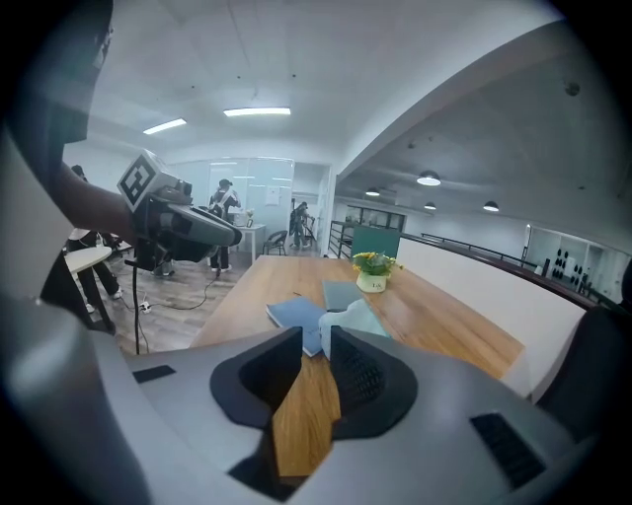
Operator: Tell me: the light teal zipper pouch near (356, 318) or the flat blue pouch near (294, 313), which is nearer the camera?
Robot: The light teal zipper pouch is closer to the camera.
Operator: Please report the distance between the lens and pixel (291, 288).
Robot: 0.59 m.
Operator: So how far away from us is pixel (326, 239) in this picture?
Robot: Roughly 3.64 m.
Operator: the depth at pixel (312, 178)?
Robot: It's about 3.62 m away.
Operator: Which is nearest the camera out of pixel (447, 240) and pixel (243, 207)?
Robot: Looks like pixel (243, 207).
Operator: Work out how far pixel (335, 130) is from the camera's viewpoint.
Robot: The camera is 2.93 m from pixel (335, 130).
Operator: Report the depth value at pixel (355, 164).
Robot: 2.56 m.
